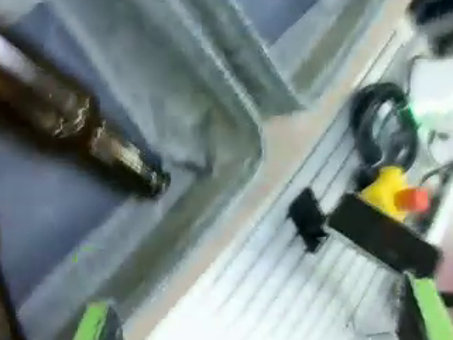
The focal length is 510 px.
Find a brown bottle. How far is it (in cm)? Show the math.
Position in the image: (9, 72)
Edges: (34, 130), (70, 78)
Apparent size = √((70 - 34)² + (130 - 78)²) = 63 px
Actual size ≈ 4.0 cm
Distance from the camera = focal length · actual size / apparent size = 510 · 4.0 / 63 = 32.4 cm
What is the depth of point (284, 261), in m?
0.675
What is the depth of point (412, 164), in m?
0.827
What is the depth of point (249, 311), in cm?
63.3
